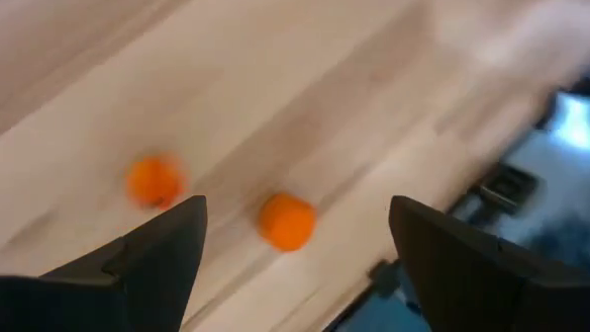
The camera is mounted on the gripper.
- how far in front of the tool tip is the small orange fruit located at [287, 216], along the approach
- 4.0 in.
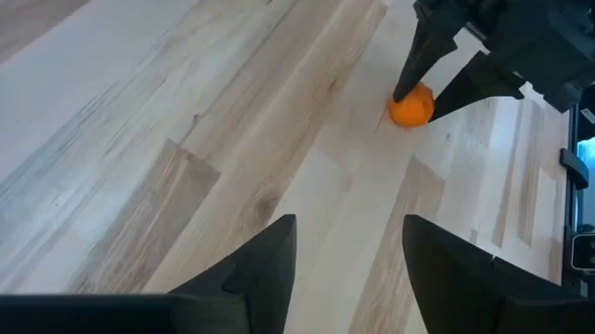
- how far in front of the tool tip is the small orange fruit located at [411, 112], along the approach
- 7.8 in.
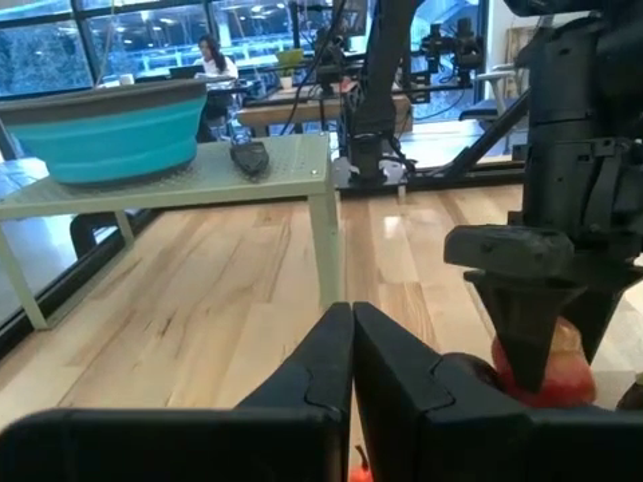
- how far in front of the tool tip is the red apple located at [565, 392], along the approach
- 4.3 in.
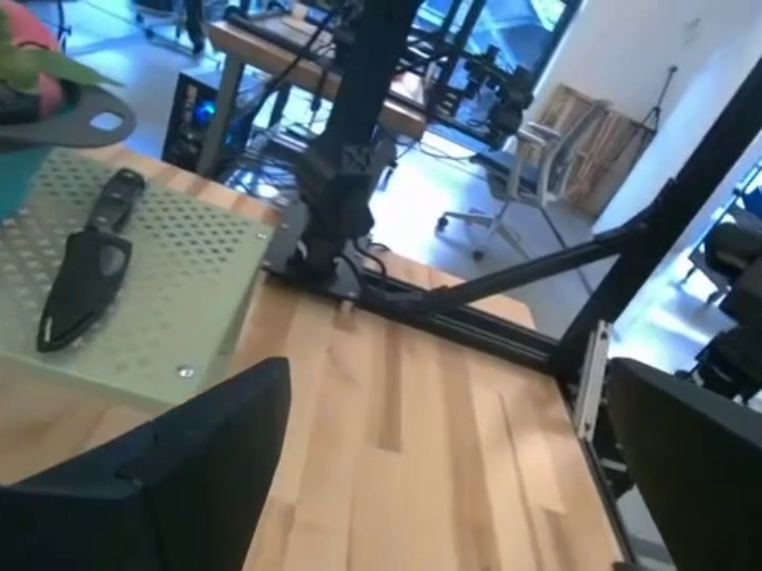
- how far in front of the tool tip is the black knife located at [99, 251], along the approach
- 7.5 in.
